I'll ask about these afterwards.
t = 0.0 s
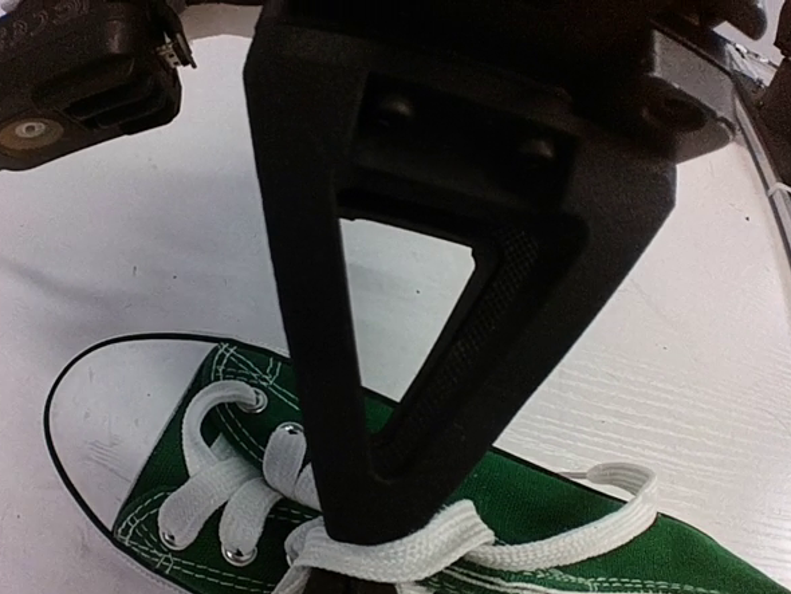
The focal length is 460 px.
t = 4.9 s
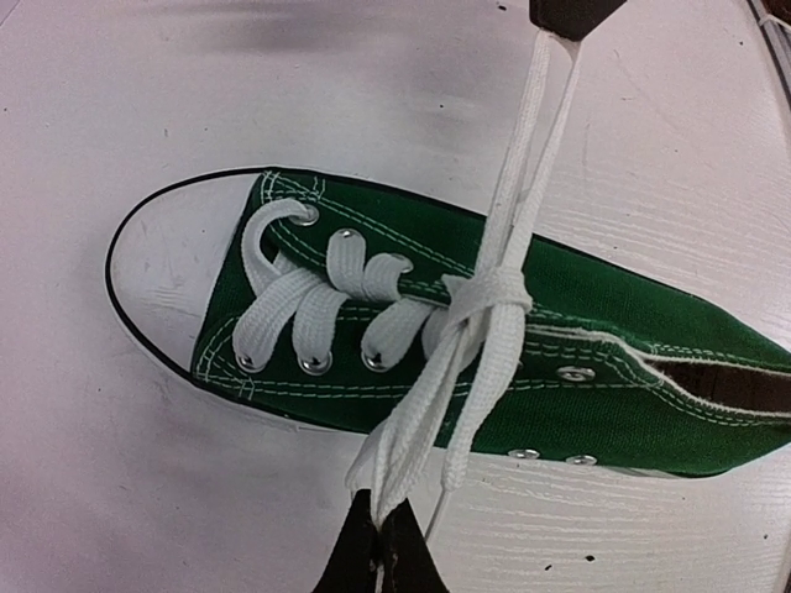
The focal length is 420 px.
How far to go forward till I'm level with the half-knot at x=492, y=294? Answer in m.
~0.009 meters

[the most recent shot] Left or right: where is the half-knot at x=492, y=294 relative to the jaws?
right

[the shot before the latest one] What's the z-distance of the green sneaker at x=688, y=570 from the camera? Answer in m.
~0.090 meters

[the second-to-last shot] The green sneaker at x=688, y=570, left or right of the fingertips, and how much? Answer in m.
right: 0.094 meters

